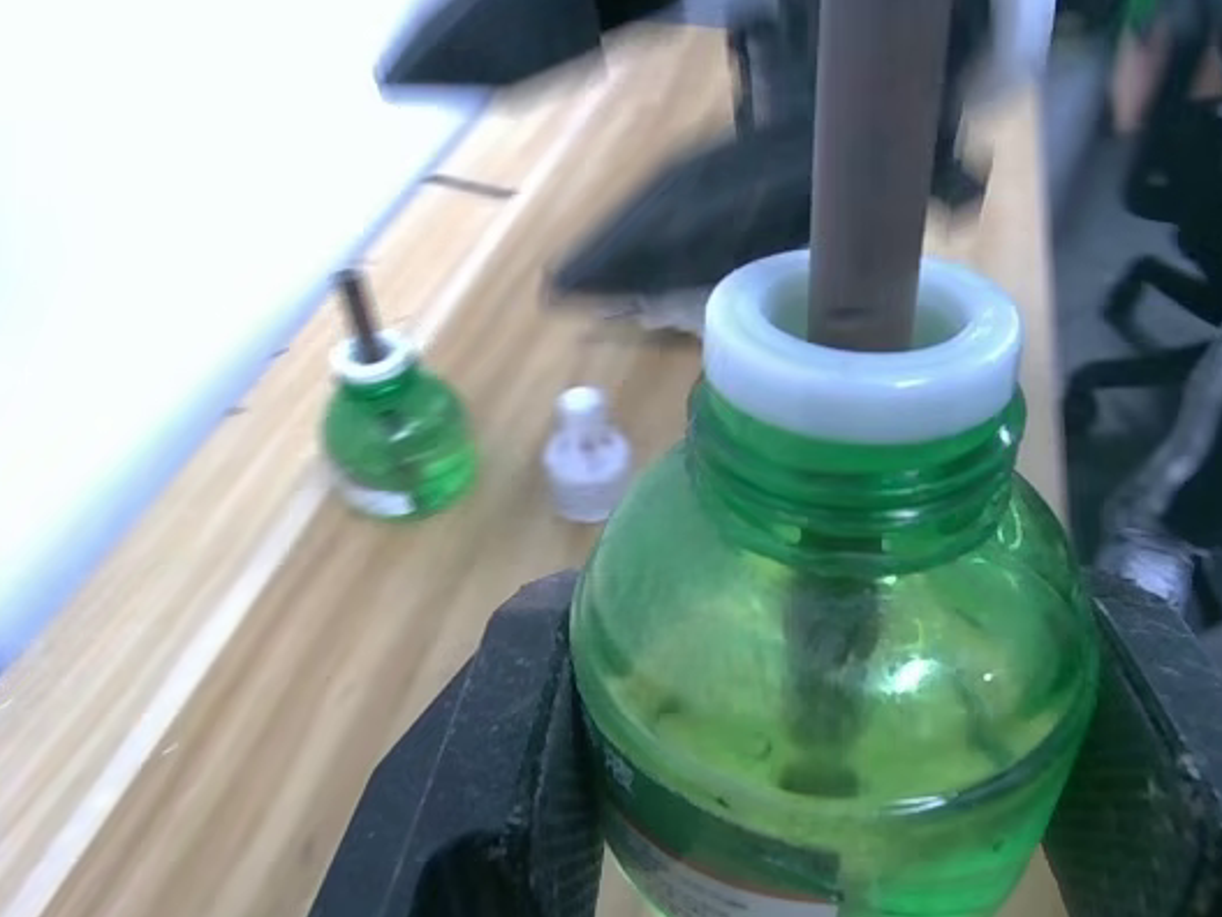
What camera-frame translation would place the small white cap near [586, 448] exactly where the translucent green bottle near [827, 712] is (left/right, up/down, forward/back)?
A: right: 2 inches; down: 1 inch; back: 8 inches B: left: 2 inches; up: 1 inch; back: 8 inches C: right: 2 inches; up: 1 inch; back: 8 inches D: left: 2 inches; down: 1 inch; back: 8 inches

A: right: 2 inches; down: 1 inch; back: 8 inches

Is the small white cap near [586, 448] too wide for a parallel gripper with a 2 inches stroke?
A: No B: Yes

A: No

